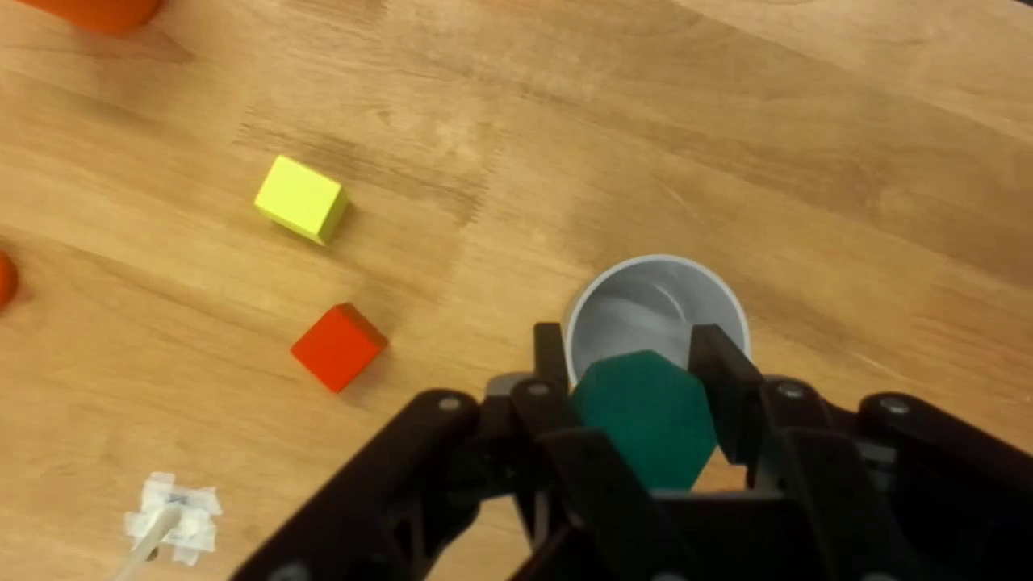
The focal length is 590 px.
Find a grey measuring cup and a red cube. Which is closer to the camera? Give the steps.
Grey measuring cup: at (637, 314), depth ≈ 32.6 cm
Red cube: at (336, 347), depth ≈ 29.5 cm
Comparison: 29.5 < 32.6
Answer: red cube
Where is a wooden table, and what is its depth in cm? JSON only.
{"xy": [451, 97], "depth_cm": 32.1}
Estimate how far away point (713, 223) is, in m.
0.33
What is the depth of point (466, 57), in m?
0.32
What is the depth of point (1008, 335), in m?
0.35
